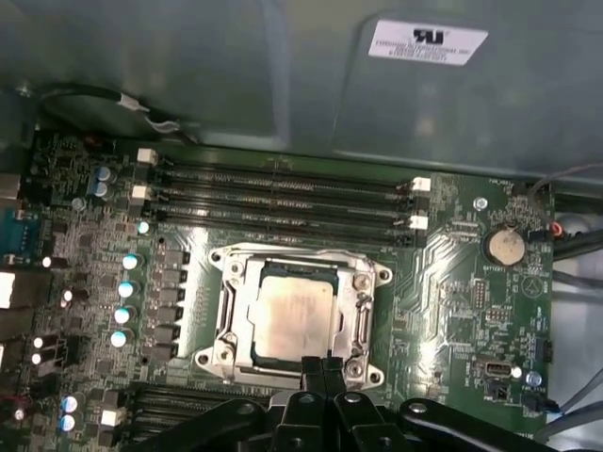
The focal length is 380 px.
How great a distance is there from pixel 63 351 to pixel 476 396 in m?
0.22

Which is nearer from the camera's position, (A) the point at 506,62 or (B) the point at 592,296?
(A) the point at 506,62

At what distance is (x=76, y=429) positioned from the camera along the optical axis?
198 millimetres

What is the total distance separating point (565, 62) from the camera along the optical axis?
0.11 meters

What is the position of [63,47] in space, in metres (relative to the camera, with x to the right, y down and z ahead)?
(-0.085, -0.066, 0.133)

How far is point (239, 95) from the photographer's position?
0.515ft

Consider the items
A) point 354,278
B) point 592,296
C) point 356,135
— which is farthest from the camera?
point 592,296

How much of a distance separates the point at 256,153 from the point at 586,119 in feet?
0.50

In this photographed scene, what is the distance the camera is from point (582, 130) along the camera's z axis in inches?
5.83

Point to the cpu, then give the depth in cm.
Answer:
(294, 318), 19.7 cm

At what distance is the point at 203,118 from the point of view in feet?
0.62

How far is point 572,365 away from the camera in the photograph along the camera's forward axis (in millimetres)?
218

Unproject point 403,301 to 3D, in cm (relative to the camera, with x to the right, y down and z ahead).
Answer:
(5.8, 4.0, 20.7)

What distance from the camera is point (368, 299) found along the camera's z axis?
0.20 meters

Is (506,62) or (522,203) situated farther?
(522,203)

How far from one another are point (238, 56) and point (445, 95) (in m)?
0.07

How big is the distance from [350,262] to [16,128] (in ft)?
0.57

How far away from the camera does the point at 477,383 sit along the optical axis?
0.20m
